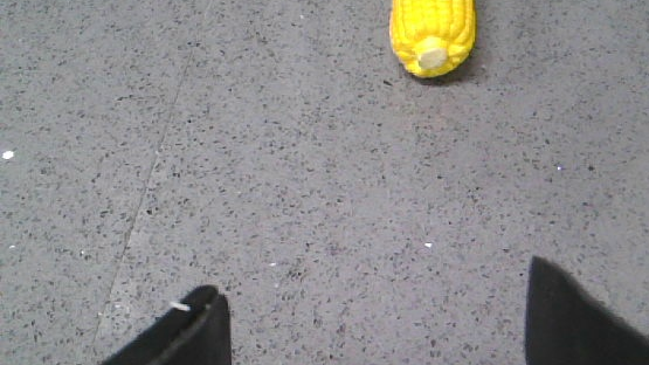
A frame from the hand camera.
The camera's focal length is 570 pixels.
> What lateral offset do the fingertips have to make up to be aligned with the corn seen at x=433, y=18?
right: 30mm
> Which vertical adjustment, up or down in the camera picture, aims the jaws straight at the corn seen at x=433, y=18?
up
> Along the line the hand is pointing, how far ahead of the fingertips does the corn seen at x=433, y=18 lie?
227mm
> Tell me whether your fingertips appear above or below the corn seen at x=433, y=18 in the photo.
below
